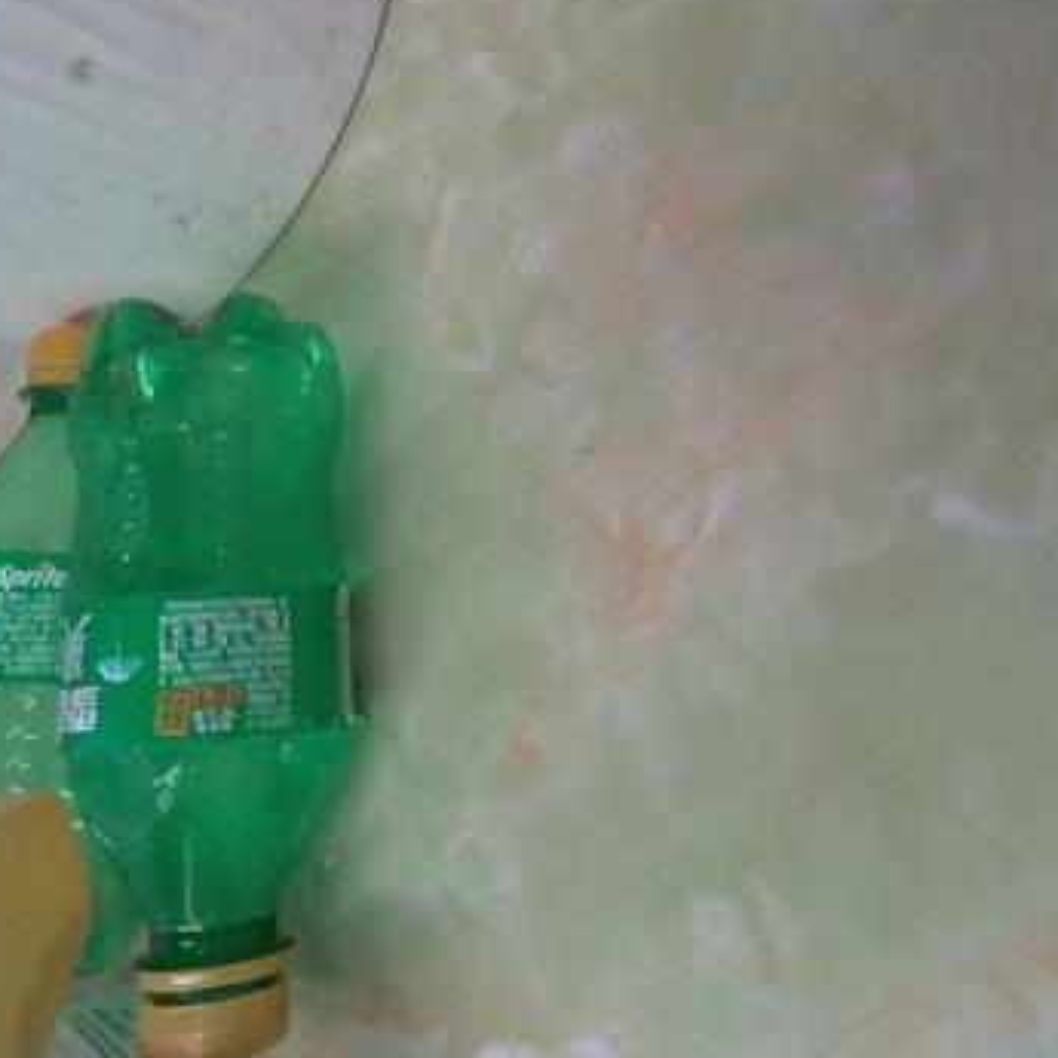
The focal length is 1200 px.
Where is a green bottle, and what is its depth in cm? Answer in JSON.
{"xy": [210, 725], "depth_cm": 24.3}
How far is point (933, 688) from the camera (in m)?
0.200
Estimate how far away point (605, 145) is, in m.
0.270
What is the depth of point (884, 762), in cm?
20.2
